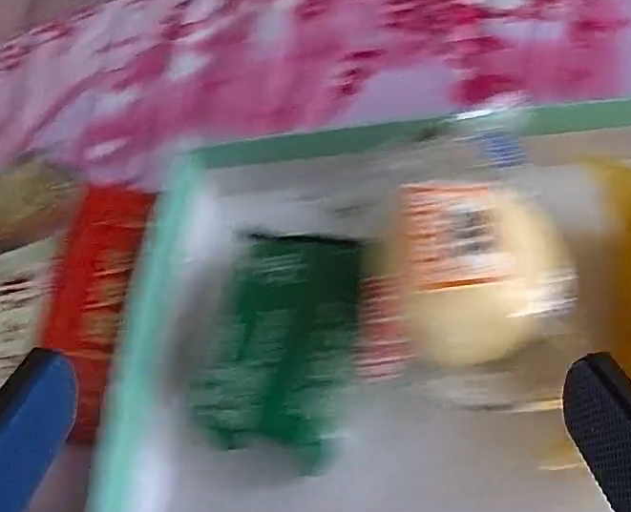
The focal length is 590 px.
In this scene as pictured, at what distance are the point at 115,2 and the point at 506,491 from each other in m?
0.402

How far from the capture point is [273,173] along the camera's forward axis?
24.0cm

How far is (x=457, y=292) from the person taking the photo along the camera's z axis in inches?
6.17

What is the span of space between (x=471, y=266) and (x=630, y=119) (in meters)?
0.103

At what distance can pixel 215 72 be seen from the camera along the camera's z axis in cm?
30.6

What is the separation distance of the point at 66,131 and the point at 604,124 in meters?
0.281

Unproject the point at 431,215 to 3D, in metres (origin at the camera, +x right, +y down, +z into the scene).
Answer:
(0.033, -0.011, 0.164)

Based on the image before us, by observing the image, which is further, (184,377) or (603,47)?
(603,47)

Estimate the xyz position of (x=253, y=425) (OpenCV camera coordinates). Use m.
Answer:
(-0.018, 0.051, 0.171)

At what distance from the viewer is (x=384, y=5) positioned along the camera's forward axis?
30.3 centimetres

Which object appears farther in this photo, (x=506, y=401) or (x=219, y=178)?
(x=219, y=178)

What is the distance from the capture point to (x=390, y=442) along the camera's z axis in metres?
0.185

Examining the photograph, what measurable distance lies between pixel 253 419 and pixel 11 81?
12.66 inches

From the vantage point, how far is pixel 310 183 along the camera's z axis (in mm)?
242

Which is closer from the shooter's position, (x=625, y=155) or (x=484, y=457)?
(x=484, y=457)

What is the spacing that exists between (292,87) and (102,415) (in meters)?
0.178

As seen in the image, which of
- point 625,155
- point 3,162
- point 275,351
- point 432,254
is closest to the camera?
point 432,254

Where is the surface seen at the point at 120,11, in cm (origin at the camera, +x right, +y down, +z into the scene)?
(-14.0, -17.1, 37.6)

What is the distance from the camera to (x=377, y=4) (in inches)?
12.01

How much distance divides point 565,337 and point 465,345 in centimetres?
3.0

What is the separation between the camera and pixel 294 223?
238mm

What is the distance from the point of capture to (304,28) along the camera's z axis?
0.306 metres

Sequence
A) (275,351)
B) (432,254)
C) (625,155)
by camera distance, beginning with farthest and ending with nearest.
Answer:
(625,155) > (275,351) > (432,254)
